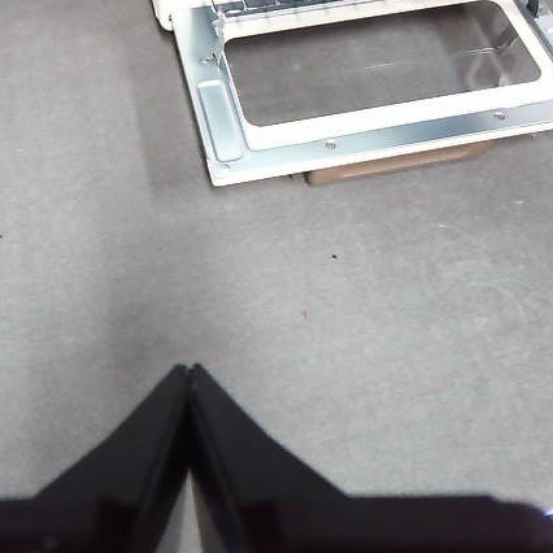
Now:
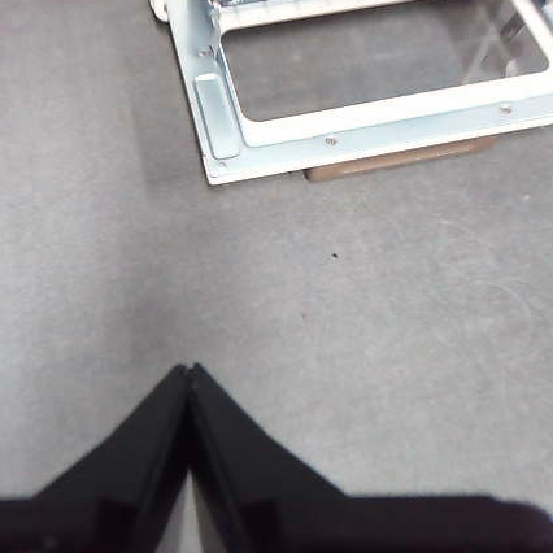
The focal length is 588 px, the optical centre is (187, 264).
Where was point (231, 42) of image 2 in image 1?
[234, 51]
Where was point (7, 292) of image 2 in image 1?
[14, 290]
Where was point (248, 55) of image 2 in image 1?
[250, 63]
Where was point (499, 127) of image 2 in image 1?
[492, 134]
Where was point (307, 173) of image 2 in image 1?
[307, 176]
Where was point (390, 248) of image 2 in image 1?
[388, 249]
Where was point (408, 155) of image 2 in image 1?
[405, 160]
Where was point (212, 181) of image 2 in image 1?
[216, 182]
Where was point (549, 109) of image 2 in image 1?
[541, 116]
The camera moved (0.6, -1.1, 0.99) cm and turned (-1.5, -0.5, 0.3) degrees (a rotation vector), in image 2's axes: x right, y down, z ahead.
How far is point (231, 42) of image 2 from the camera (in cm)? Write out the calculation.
In image 1: (234, 51)
Lens distortion: small
Corrected for the turn = (234, 51) rotated by (1.5, 0.5, -0.3) degrees = (238, 33)
Shift in y = 33 − 42 = -9 px, too small to triangulate
Depth ≈ 47.7 cm
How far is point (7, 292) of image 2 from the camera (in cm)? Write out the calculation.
In image 1: (14, 290)
Lens distortion: small
Corrected for the turn = (14, 290) rotated by (1.5, 0.5, -0.3) degrees = (20, 275)
Shift in y = 275 − 292 = -17 px
Pixels from centre = 275 − 264 = 11 px
Depth = (focal length × move down − pixels from centre × move ahead) ÷ shift = (588 × (-1.1) − 11 × 0.99) ÷ (-17) = (-646.8 − 10.89) ÷ (-17) = -657.69 ÷ (-17) = 38.7 cm
